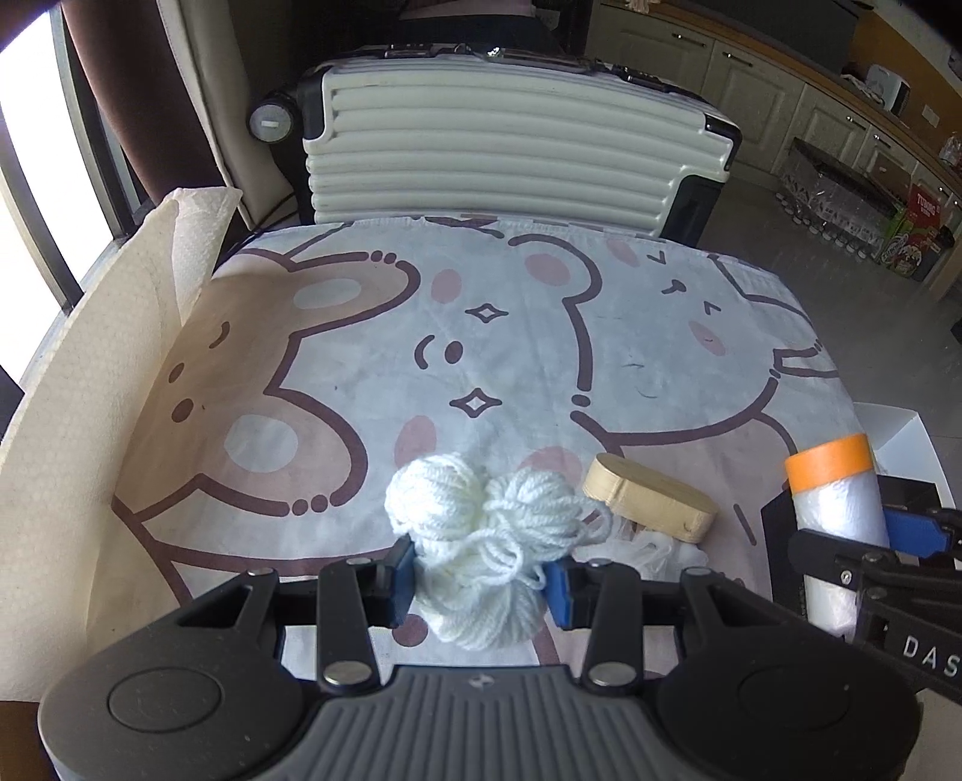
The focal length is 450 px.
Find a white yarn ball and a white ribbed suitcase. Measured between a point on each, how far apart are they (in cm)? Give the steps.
White yarn ball: at (482, 535), depth ≈ 12.0 cm
White ribbed suitcase: at (406, 128), depth ≈ 36.9 cm
Difference across the image ≈ 34.6 cm
Depth difference = 36.9 - 12.0 = 24.9 cm
Distance = sqrt(difference across the image^2 + depth difference^2) = sqrt(34.6^2 + 24.9^2) = 42.6 cm
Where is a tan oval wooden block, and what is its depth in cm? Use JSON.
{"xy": [636, 492], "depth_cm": 26.0}
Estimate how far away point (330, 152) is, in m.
0.38
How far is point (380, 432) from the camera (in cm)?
31.7
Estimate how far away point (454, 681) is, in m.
0.06
